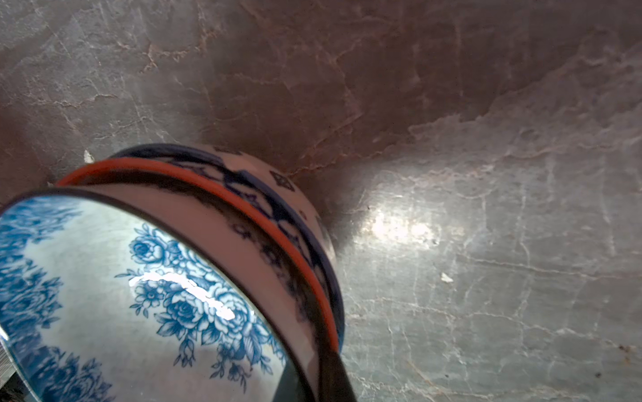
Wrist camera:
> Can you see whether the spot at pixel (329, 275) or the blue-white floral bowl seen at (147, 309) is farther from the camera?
the blue-white floral bowl seen at (147, 309)
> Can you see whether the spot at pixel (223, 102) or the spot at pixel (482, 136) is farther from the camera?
the spot at pixel (223, 102)
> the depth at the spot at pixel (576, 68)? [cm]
11 centimeters
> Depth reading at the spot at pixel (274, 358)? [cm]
13 centimeters
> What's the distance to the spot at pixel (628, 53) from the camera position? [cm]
10 centimeters
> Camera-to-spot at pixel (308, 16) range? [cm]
12 centimeters
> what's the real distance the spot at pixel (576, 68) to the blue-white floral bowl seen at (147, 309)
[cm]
19 centimeters
